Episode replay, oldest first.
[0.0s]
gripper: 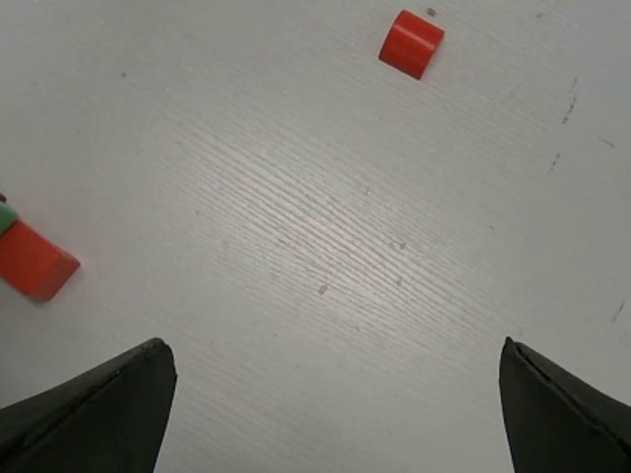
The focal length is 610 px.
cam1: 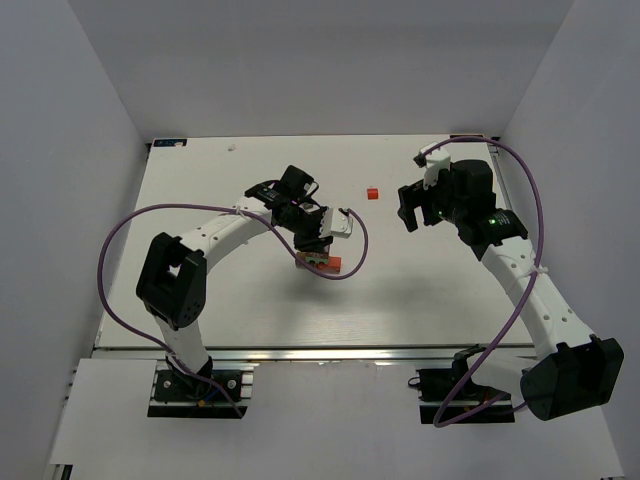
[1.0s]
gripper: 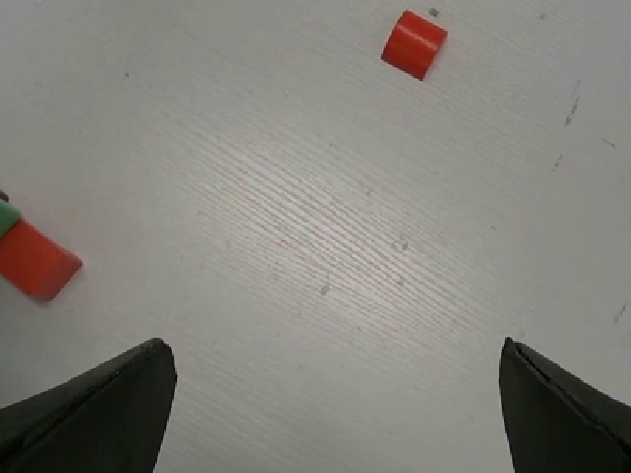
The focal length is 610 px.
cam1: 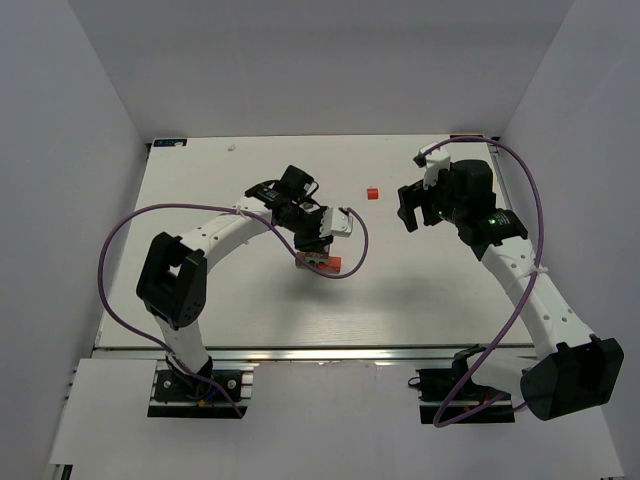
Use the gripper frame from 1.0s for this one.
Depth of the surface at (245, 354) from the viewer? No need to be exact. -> 36 centimeters
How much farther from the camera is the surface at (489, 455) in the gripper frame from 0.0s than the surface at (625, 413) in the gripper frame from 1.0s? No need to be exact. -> 26 centimeters
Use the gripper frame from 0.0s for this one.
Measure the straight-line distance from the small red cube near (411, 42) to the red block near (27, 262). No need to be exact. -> 26 centimeters
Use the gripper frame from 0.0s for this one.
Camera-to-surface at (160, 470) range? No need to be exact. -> 35 centimeters
